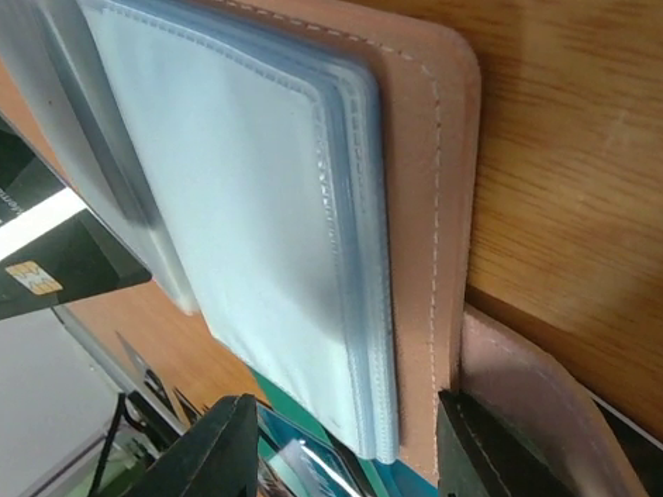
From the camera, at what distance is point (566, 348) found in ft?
0.24

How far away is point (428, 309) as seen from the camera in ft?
0.25

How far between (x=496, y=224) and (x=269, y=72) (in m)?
0.03

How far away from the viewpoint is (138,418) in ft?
1.80

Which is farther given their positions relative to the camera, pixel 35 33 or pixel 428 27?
pixel 35 33

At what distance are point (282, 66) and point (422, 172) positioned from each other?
0.066ft

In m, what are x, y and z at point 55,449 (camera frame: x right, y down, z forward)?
(-0.388, 0.283, 0.793)

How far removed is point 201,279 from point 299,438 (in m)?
0.09

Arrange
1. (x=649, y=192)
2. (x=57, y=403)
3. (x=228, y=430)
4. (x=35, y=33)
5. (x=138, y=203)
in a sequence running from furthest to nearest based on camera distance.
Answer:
1. (x=57, y=403)
2. (x=138, y=203)
3. (x=35, y=33)
4. (x=228, y=430)
5. (x=649, y=192)

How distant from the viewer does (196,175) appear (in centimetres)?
9.5

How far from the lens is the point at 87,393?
79.2cm

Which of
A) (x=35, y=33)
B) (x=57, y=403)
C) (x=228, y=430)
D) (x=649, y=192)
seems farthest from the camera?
(x=57, y=403)

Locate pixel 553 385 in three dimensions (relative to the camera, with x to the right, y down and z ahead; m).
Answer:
(0.029, 0.018, 0.072)

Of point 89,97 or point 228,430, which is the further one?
point 89,97

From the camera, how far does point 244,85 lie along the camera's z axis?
6.9 cm

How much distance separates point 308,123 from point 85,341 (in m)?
0.63

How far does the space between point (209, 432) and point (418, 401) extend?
0.123 ft

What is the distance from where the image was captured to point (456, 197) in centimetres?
6.4

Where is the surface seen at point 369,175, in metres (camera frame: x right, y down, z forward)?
(0.005, -0.009, 0.065)

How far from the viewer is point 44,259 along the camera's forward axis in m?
0.13

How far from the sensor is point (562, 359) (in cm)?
7.4

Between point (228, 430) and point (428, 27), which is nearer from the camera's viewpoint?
point (428, 27)
